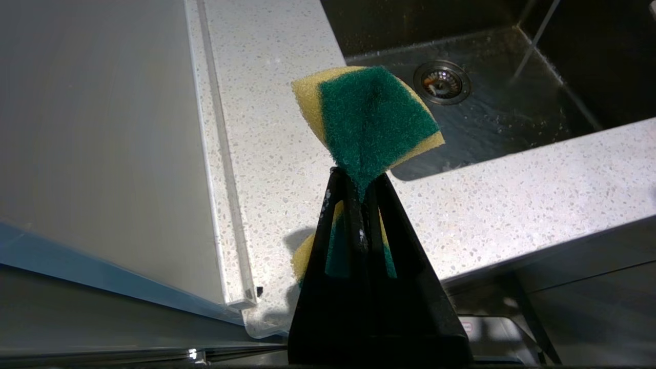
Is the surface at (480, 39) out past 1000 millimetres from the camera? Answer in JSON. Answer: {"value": false}
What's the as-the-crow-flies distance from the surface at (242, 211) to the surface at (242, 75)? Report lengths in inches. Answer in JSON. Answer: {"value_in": 6.9}
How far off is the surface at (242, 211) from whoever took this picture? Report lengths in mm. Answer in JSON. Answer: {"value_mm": 319}
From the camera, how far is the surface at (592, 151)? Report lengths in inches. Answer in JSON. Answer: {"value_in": 13.7}
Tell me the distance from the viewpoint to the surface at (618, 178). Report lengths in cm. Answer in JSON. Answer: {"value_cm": 33.6}
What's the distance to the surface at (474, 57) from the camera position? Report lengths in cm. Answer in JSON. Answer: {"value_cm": 67.0}
